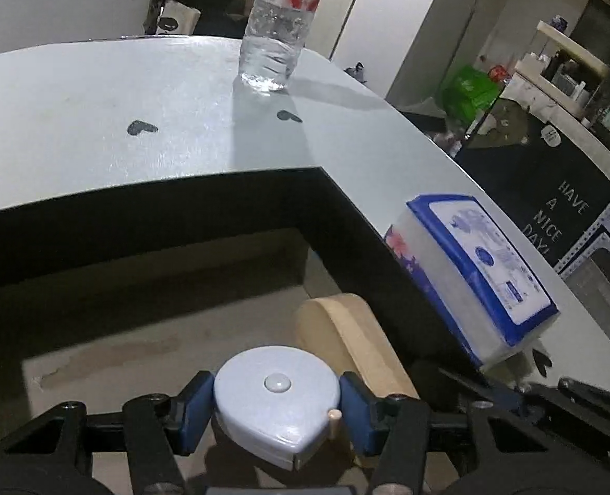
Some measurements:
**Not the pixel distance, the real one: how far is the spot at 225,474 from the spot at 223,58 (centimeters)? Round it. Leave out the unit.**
49

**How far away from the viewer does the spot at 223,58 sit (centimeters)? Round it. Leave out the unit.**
47

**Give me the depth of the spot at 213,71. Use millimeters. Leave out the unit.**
428

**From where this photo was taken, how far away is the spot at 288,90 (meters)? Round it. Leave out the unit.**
0.45

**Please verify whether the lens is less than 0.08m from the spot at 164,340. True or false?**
false

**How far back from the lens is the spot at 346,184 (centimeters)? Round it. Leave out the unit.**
34

